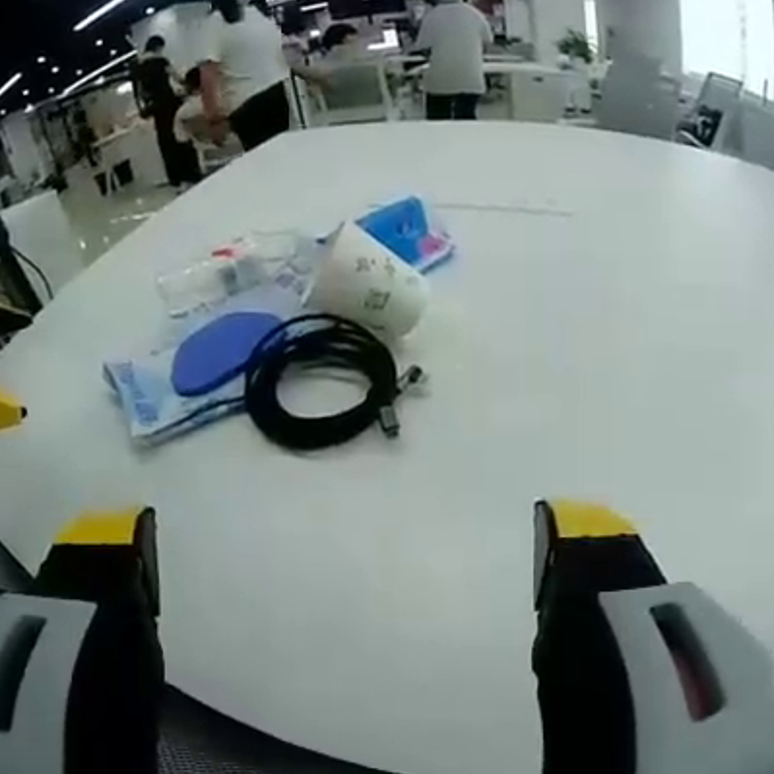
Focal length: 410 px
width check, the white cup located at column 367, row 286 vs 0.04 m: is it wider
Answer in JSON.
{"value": true}

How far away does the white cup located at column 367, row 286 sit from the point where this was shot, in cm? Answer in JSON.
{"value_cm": 28.8}

